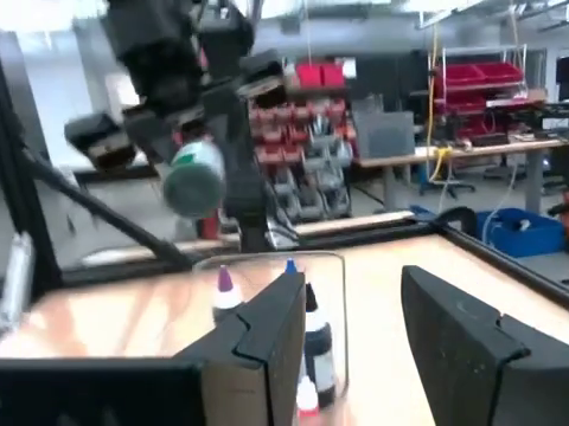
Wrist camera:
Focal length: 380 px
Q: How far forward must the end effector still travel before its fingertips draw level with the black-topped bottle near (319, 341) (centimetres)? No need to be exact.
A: 17
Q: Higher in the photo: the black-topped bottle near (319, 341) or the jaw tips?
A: the jaw tips
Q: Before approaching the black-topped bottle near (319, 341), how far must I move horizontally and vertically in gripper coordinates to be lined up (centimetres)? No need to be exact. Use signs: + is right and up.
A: -1, -16
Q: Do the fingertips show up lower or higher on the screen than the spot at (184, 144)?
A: lower
